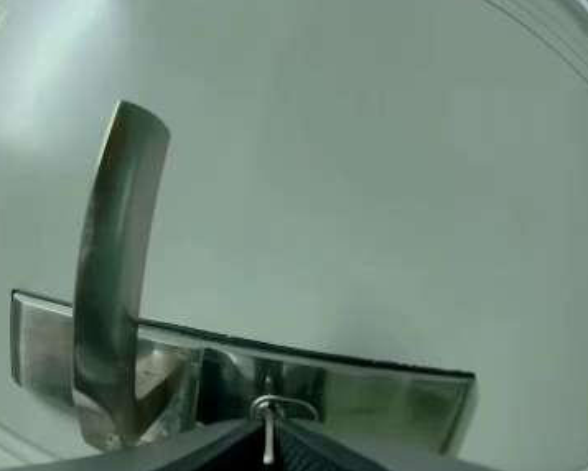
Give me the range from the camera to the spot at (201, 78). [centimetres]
15.4 centimeters

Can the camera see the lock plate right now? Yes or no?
yes

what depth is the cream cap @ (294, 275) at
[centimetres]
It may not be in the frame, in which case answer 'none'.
none

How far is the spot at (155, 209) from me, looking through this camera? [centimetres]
13.4 centimeters

